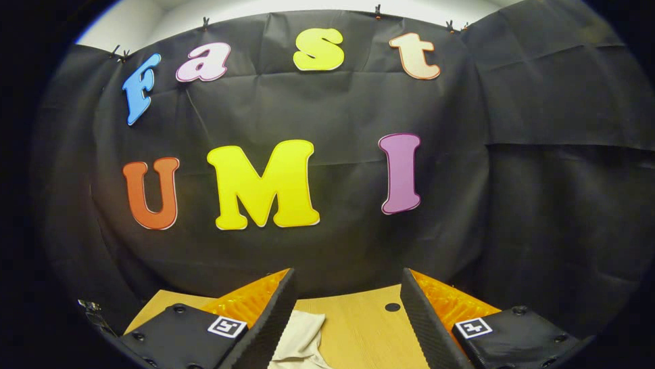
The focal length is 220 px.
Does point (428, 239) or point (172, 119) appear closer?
point (172, 119)

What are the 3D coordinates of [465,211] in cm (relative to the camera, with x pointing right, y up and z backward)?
(56.3, -12.9, -75.3)

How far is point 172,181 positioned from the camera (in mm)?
610

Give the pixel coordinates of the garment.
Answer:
(301, 361)

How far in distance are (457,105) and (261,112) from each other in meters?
0.78

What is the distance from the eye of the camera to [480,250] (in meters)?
0.76

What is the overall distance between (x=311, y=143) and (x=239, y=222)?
1.220ft

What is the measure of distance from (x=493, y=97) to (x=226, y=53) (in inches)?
44.54

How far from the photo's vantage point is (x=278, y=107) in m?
0.66

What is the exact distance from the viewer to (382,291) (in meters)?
0.73

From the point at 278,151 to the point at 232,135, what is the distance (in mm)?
171

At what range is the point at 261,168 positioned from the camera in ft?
2.14

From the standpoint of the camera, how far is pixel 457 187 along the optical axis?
0.76m

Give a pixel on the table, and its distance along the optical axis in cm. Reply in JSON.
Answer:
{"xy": [368, 341], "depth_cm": 45.7}

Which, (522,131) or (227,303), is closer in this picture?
(227,303)

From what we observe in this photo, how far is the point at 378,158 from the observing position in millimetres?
702

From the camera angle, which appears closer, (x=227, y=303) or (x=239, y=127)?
(x=227, y=303)

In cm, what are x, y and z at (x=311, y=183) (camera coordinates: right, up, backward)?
(-4.9, 0.5, -67.2)

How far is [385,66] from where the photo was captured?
0.71 m
